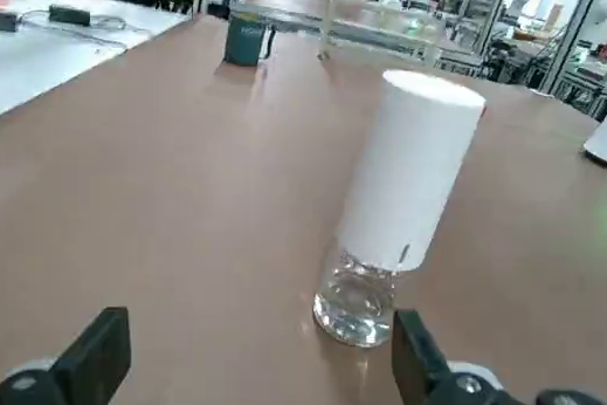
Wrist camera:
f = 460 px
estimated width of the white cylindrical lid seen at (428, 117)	5.4 cm
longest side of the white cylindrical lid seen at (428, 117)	12.0 cm
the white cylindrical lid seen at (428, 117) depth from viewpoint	24.2 cm
